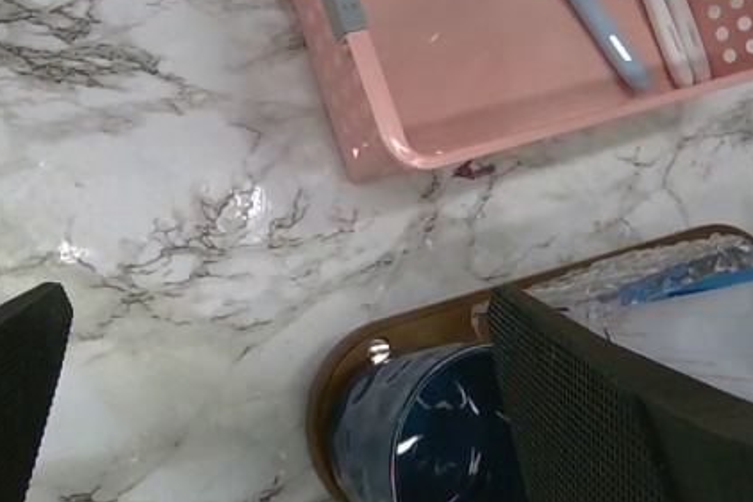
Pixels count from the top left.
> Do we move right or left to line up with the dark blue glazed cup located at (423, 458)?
Should be right.
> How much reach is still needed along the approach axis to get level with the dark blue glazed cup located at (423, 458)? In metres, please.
About 0.040 m along the axis.
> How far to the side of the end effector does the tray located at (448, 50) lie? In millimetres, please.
Close to 87 mm to the right.
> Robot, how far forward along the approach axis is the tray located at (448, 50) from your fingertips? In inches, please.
9.8 in in the pointing direction.
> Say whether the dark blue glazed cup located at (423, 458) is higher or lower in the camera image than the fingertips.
The dark blue glazed cup located at (423, 458) is lower in the camera image.
